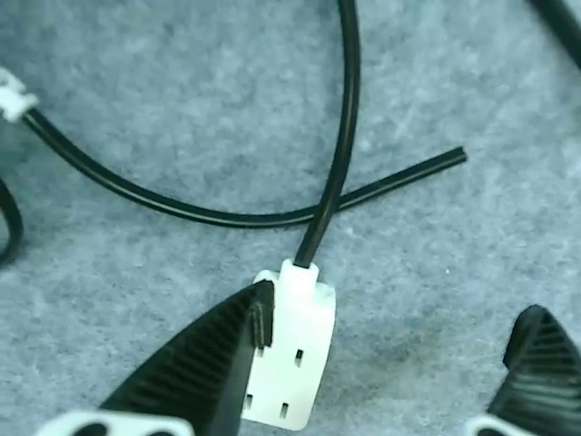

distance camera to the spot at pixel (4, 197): 0.122 meters.
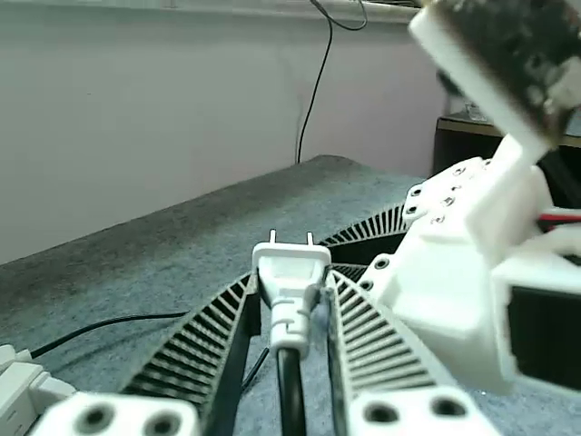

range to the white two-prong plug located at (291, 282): 0.124 meters.
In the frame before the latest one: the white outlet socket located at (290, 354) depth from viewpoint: 0.135 meters.
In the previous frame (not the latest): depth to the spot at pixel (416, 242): 0.130 meters.
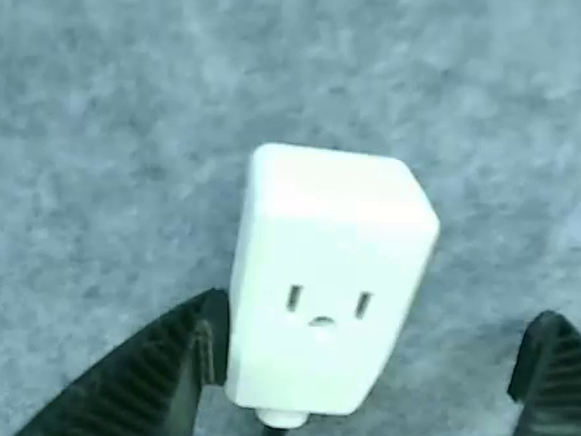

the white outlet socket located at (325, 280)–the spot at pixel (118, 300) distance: 0.048 meters.
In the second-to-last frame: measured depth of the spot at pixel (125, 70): 0.455 meters.
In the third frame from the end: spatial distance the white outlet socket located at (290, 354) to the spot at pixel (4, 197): 0.099 meters.
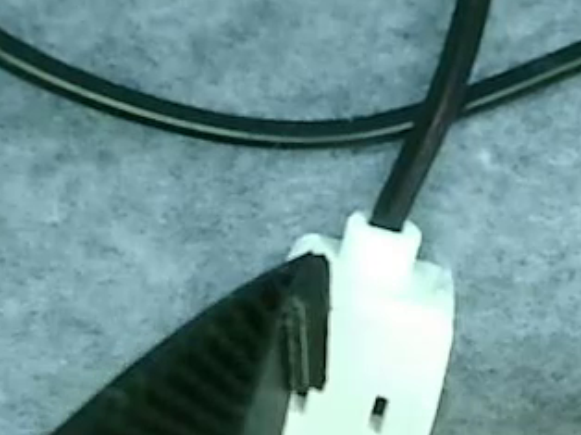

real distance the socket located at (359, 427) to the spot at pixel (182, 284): 0.037 meters.
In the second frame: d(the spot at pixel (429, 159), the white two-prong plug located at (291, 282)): 1.139 meters.
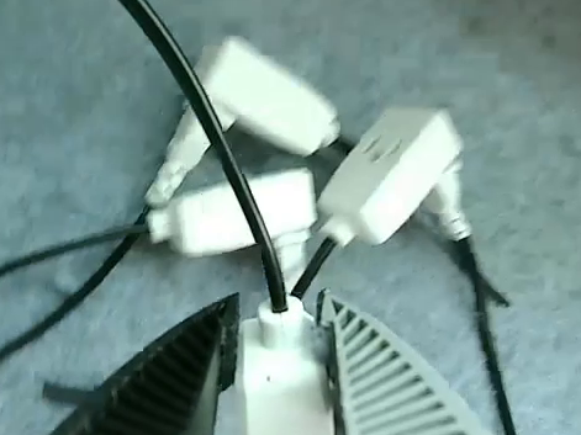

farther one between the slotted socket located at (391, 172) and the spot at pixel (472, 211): The spot at pixel (472, 211).
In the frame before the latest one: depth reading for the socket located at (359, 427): 0.137 meters.
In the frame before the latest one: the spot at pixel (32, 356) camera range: 0.155 meters.
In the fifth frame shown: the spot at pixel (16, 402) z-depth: 0.183 meters.
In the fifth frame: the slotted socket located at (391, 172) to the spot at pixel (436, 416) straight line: 0.107 meters.
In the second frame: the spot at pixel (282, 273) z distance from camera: 0.128 meters.
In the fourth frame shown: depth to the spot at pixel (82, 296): 0.147 meters.
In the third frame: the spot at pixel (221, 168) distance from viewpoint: 0.113 meters.
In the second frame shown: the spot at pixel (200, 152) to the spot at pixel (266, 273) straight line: 0.464 meters.
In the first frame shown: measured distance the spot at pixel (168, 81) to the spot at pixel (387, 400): 0.138 meters.
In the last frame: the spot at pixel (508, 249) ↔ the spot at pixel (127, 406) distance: 0.221 meters.
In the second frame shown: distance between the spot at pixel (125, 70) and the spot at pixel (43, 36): 0.085 meters.
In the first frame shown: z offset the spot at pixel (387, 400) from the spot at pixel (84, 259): 0.028 meters.
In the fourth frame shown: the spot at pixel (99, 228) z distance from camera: 0.139 meters.
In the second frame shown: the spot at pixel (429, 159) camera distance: 1.174 meters.
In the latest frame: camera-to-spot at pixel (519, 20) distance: 0.267 meters.
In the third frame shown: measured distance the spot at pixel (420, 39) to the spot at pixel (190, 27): 0.041 meters.
